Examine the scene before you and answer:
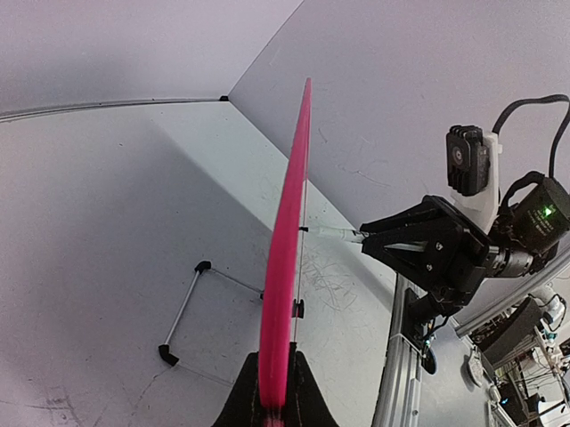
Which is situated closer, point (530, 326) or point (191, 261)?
point (191, 261)

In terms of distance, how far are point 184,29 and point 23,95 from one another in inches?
13.60

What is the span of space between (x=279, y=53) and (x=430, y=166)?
535 millimetres

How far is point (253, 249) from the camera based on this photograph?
19.77 inches

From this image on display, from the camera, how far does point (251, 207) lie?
1.904ft

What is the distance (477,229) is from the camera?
221mm

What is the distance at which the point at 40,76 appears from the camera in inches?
13.82

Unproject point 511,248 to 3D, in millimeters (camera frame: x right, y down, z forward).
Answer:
(231, 40, 236)

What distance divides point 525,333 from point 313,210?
55.42 inches

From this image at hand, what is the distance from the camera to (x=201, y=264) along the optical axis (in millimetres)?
405

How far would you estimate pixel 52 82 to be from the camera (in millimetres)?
379

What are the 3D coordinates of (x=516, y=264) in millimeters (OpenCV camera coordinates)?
(245, 58, 241)

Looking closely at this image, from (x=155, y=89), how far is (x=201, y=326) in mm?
534

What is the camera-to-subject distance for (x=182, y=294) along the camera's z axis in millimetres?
356

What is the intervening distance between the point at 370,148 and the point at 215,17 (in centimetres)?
51.5

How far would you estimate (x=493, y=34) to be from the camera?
0.56 metres

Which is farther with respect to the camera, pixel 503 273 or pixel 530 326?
pixel 530 326

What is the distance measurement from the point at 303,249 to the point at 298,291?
0.373ft

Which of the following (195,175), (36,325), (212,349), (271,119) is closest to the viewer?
(36,325)

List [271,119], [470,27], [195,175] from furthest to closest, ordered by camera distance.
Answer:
[271,119] → [470,27] → [195,175]

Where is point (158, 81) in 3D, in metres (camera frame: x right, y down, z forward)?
(-0.266, -0.284, 0.605)

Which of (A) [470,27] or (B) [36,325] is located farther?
(A) [470,27]

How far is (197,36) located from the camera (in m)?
0.58
